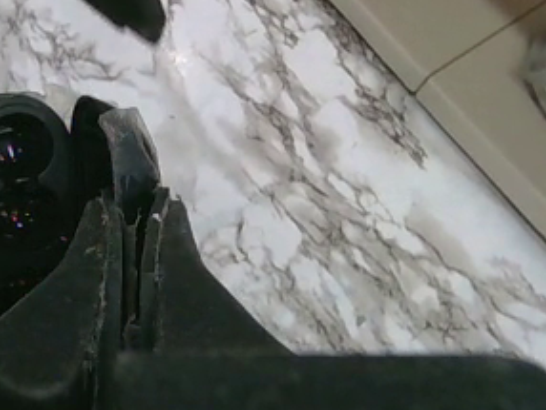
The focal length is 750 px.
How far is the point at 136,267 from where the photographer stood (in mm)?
110

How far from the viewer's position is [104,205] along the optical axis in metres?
0.138

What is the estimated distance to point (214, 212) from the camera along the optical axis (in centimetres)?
47.8

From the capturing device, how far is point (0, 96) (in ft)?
0.477

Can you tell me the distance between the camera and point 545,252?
0.523 meters

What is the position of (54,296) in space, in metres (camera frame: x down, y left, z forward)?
(0.012, 0.028, 0.095)

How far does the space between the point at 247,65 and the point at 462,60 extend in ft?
0.490

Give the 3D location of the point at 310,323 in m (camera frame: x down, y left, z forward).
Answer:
(0.070, -0.021, 0.467)

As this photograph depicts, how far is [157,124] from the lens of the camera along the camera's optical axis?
490mm

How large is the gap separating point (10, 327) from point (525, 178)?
0.462 metres

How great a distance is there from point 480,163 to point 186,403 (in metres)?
0.510

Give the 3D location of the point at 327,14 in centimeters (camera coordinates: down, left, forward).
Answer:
(-14.2, -4.0, 55.4)

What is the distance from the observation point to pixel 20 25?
0.493 metres

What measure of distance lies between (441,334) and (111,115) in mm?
376

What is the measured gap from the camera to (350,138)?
0.521 m

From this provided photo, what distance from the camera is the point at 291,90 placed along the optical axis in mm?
523

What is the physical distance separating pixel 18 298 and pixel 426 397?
129 millimetres
